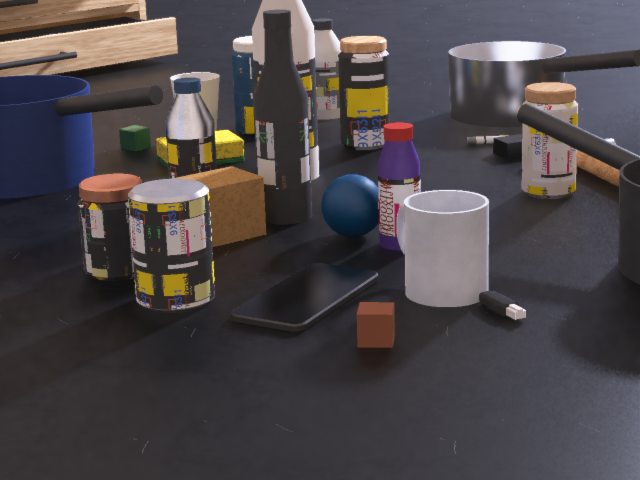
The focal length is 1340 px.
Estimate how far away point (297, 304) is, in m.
1.213
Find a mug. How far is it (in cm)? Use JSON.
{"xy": [445, 247], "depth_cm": 119.9}
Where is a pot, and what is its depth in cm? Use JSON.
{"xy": [506, 81], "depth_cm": 187.6}
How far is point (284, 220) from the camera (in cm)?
148.0
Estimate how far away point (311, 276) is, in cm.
128.5
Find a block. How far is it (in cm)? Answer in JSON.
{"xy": [508, 146], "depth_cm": 171.6}
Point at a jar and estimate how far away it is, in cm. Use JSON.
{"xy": [363, 91], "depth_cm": 176.6}
